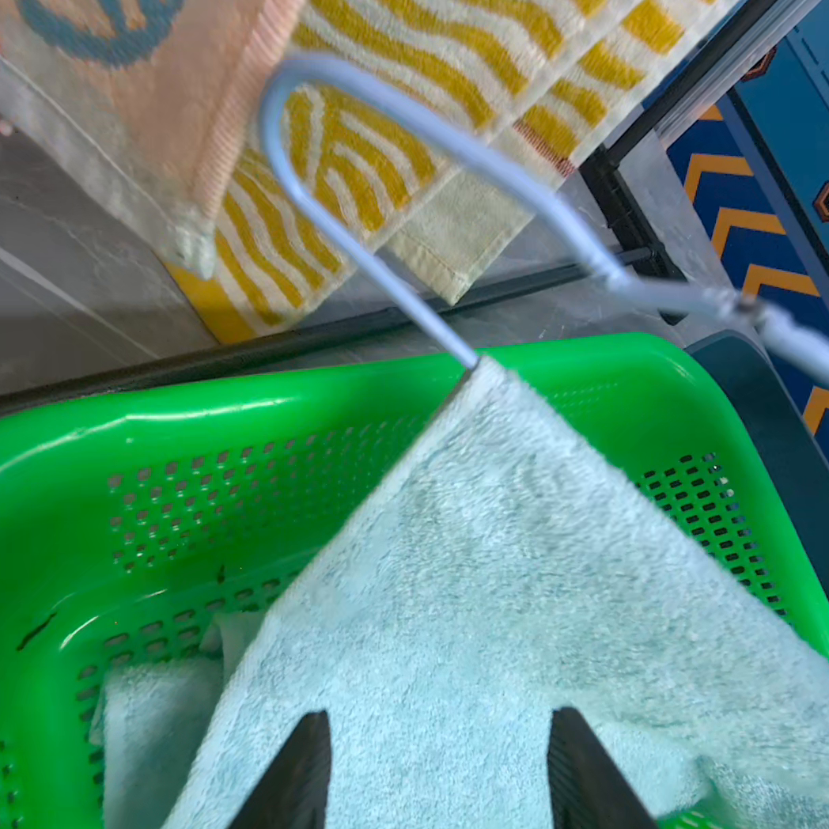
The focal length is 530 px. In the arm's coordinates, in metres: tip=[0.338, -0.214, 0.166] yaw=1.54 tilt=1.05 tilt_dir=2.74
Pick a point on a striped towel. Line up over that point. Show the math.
Striped towel: pixel (532, 55)
Where the gripper would land: (275, 735)
Gap right in the picture ≈ 0.019 m
Gap up in the picture ≈ 0.178 m
Picture right, in the arm's axes = (cos(yaw), sin(yaw)) = (cos(1.54), sin(1.54)) = (0.031, 1.000)
Picture up, in the arm's axes = (-sin(yaw), cos(yaw)) = (-1.000, 0.031)
Move = gap right × picture right + gap up × picture up = 0.019 × (0.031, 1.000) + 0.178 × (-1.000, 0.031) = (-0.177, 0.025) m
Goal = tip + move = (0.338, -0.214) + (-0.177, 0.025) = (0.161, -0.189) m
Length of the move = √((-0.177)² + 0.025²) = 0.179 m
Lined up before moving (within 0.02 m)? 0.179 ≥ 0.02, so no
